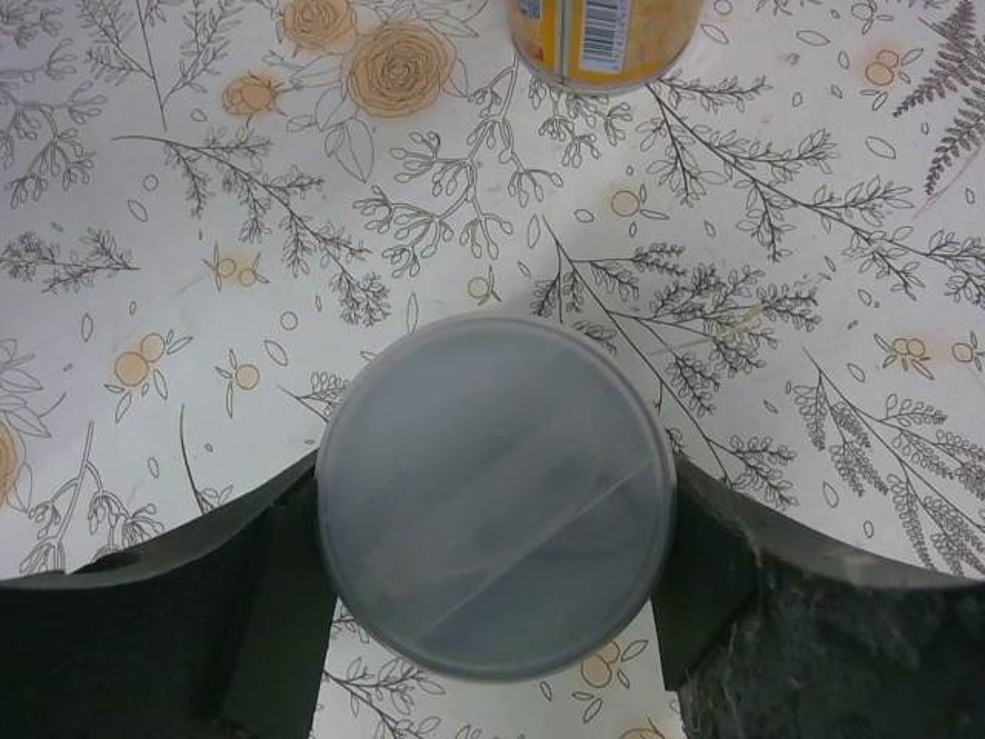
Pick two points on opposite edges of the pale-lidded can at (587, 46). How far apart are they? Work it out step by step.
Real size ≈ 5.5 cm
Edges: (516, 46), (684, 46)
Size in pixels = 684 − 516 = 168 px
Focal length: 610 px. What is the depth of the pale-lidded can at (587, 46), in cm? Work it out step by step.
Depth = focal length × real size / size in pixels = 610 × 5.5 / 168 = 20.0 cm
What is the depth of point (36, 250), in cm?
21.6
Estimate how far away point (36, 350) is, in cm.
20.7
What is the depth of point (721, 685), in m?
0.090
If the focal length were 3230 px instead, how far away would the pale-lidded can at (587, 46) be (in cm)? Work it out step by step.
Depth = focal length × real size / size in pixels = 3230 × 5.5 / 168 = 105.7 cm
